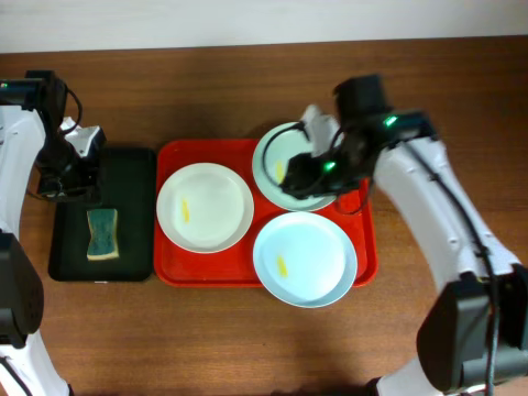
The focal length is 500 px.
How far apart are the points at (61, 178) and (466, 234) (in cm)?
51.5
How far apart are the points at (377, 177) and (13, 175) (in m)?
0.407
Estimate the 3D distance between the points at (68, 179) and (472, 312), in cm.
52.9
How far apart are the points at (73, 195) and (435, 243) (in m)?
0.496
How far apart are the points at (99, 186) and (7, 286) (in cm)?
27.7
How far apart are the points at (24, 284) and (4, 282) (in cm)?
2.5
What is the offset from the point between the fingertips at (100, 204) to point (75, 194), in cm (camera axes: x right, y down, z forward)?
-2.3, -1.6, -7.8
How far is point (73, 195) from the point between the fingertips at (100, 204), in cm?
8.6
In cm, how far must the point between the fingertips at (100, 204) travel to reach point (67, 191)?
10.0
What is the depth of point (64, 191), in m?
0.739
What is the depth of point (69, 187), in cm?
73.6
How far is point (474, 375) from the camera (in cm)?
46.0
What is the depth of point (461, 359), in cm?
44.9
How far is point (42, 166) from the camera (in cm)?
68.9
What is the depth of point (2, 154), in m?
0.535
